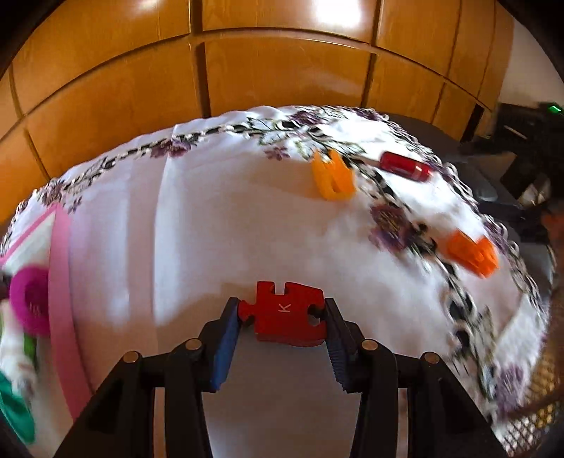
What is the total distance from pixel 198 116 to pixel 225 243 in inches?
12.97

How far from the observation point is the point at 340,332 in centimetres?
8.5

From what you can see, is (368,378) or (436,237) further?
(436,237)

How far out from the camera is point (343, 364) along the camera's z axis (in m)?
0.072

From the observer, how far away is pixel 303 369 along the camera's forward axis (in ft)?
0.351

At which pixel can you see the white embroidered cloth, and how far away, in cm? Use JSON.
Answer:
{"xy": [211, 229], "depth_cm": 16.4}

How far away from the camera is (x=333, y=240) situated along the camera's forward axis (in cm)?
16.4

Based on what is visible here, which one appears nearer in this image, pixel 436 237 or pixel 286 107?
pixel 436 237

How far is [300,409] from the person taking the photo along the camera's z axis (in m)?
0.092

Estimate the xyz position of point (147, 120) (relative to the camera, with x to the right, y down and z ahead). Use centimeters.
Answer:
(-24.6, -23.3, 29.6)

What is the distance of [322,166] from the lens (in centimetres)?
18.9

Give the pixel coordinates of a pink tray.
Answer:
(59, 282)

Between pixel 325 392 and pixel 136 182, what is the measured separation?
10.16 inches

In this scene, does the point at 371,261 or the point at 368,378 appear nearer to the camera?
the point at 368,378

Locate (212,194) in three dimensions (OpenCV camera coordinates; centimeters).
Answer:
(-6.2, -4.7, 18.7)

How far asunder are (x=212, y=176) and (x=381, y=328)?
0.200m

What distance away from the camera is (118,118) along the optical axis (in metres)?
0.260

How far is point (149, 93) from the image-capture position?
0.258 metres

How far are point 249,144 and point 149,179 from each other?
0.412 ft
